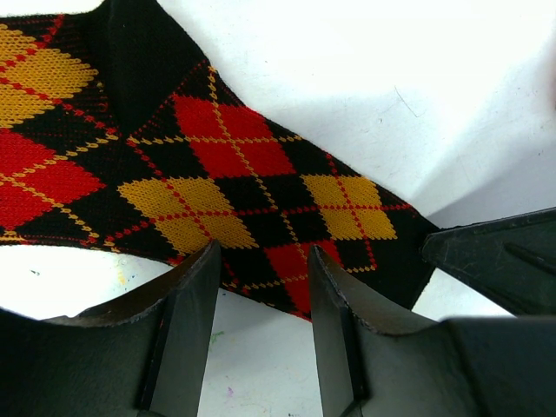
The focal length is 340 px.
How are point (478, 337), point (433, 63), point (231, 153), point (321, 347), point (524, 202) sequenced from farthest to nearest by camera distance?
1. point (524, 202)
2. point (433, 63)
3. point (231, 153)
4. point (321, 347)
5. point (478, 337)

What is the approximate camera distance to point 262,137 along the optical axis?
14.5 cm

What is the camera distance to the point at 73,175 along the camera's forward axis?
0.121m

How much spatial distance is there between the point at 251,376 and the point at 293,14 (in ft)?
0.572

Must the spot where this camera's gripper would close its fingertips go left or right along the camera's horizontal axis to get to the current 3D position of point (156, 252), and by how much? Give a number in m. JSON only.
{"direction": "left", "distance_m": 0.042}

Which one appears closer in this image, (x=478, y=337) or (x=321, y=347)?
(x=478, y=337)

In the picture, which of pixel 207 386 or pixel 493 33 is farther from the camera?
pixel 493 33

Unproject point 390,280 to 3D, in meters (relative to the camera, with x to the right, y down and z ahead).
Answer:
(0.060, 0.036, 0.178)

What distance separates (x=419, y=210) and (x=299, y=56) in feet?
0.351

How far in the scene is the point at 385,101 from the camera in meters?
0.177

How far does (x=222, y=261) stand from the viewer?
5.80 inches

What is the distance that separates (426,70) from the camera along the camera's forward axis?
0.183 meters

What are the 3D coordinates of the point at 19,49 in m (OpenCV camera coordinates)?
(-0.087, -0.055, 0.114)

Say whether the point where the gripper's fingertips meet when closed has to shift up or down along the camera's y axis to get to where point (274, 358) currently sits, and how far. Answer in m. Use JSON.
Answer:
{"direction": "down", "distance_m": 0.057}

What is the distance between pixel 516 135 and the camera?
0.212 m

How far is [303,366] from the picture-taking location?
7.03 inches

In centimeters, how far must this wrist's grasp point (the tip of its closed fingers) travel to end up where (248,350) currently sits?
5.4

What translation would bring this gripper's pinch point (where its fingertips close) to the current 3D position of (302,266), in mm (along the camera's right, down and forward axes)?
(18, 8, 10)

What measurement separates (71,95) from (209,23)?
6.3cm

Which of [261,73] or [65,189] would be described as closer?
[65,189]

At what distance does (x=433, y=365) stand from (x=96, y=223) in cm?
12.1

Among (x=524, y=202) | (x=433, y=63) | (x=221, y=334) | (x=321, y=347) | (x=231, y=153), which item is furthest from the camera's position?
(x=524, y=202)

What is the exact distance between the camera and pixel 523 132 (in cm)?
21.4

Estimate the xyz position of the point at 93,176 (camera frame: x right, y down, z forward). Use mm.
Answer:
(-67, -12, 123)

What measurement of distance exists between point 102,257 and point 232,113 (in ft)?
0.262

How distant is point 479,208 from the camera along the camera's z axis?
0.210 metres

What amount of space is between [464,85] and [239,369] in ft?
0.649
